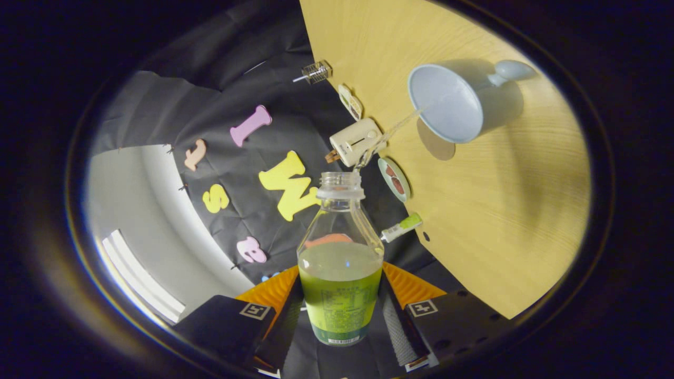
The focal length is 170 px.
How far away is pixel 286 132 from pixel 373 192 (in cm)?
57.7

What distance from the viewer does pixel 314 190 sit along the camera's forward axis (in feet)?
2.88

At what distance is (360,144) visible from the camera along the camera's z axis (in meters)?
0.51

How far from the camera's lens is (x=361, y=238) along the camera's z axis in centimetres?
10.0

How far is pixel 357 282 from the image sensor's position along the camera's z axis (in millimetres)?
89

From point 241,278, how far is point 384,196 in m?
1.47

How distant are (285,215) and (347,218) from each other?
903 millimetres

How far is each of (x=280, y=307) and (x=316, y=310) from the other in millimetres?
37

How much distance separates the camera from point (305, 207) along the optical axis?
0.91 metres

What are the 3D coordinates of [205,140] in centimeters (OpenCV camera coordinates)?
(-95.2, -42.1, 83.0)

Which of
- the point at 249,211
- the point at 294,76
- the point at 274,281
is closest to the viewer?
the point at 274,281

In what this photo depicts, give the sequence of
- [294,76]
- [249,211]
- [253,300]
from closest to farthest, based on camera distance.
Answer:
[253,300] < [294,76] < [249,211]

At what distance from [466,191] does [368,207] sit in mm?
605

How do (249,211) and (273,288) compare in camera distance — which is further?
(249,211)

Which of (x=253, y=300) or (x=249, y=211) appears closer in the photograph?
(x=253, y=300)

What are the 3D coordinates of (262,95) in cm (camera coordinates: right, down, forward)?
(-45.4, -64.3, 73.1)

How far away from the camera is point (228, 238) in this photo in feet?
3.38

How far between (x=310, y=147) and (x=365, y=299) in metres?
0.82

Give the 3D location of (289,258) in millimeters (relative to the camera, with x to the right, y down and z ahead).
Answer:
(-347, 505, 1018)

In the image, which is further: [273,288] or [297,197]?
[297,197]

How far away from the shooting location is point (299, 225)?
94.3 cm

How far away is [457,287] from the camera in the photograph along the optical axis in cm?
57.0

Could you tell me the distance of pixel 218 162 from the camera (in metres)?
0.88
